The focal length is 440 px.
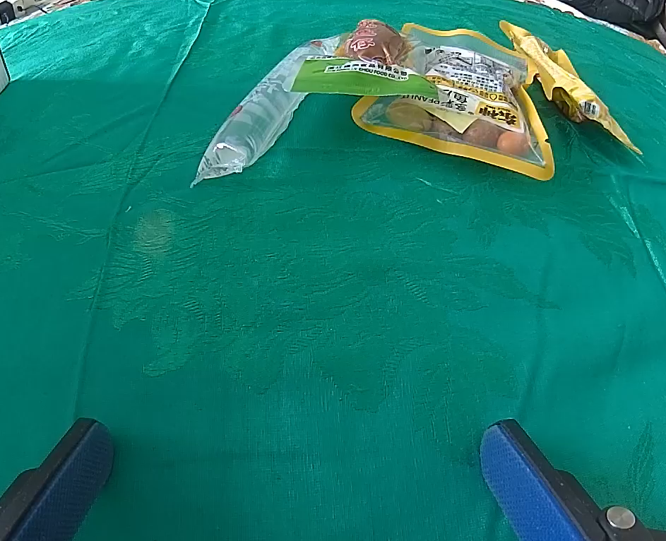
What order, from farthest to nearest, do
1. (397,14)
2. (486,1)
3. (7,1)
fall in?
(7,1) > (486,1) > (397,14)

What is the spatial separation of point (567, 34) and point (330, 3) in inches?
10.56

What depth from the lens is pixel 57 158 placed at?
181 mm

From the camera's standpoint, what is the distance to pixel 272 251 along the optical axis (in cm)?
14.8

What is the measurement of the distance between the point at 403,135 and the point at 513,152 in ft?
0.16

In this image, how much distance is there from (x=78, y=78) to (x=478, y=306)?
28.3cm

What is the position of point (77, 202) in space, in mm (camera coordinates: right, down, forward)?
(-108, -31, 160)

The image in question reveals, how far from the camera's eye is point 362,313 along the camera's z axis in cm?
13.4

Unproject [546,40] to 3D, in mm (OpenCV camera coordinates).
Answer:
(215, -228, 348)

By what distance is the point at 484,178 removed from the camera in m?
0.18

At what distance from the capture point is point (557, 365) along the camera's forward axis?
126mm

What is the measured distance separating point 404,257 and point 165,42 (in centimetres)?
25.5

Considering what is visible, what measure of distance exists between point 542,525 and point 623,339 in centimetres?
9.5

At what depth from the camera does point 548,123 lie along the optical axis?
0.22 m

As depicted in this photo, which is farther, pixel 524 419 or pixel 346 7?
pixel 346 7

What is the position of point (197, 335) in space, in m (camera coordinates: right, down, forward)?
(-0.041, 0.020, 0.125)

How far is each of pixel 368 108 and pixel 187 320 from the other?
12.0 cm

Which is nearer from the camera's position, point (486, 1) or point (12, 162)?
point (12, 162)

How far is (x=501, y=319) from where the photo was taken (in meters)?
0.14

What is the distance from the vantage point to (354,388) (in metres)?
0.12

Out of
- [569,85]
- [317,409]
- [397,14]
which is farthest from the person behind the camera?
[397,14]

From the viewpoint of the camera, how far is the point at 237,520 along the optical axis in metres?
0.09

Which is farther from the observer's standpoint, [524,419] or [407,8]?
[407,8]
